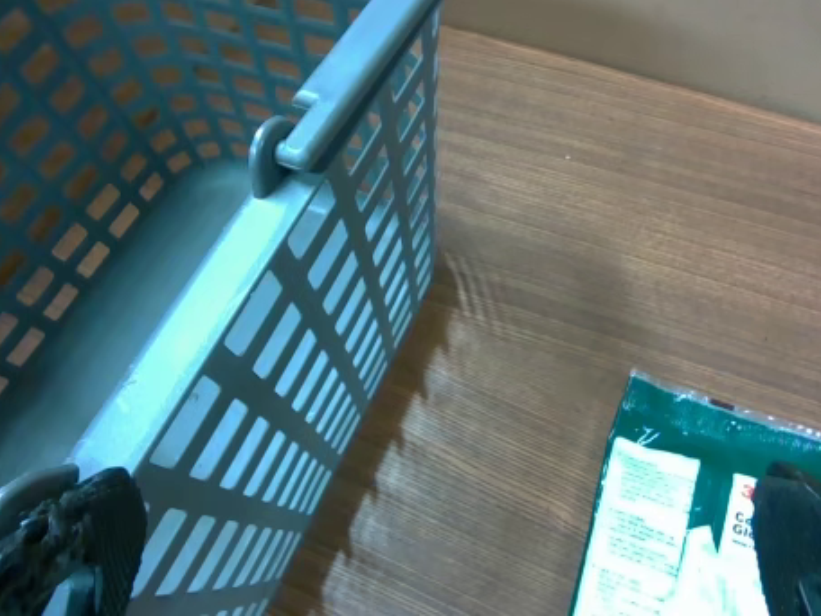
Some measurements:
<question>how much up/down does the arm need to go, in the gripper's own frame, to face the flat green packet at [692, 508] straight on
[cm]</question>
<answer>down by 19.1 cm</answer>
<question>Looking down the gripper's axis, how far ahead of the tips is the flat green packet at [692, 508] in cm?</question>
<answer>18.0 cm</answer>
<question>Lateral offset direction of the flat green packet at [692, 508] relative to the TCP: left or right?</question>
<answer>right</answer>
